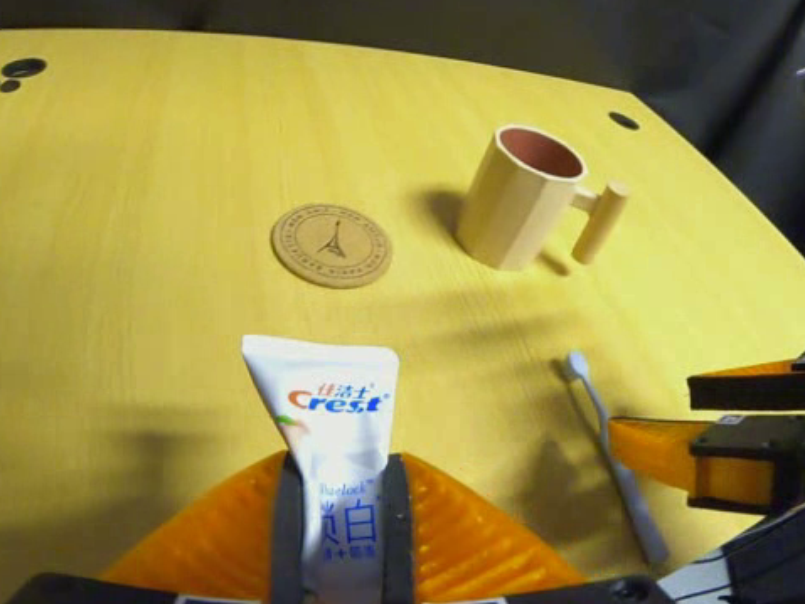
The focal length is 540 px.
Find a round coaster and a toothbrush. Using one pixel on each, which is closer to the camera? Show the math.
Round coaster: pixel (325, 236), depth ≈ 41.3 cm
Toothbrush: pixel (580, 370), depth ≈ 34.3 cm
Compare the depths: 34.3 < 41.3
Answer: toothbrush
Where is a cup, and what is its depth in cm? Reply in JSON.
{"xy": [521, 194], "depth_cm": 38.5}
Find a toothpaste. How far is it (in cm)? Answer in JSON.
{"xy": [325, 384], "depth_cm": 13.3}
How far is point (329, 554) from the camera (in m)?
0.102
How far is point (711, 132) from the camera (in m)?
0.936
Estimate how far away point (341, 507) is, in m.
0.114
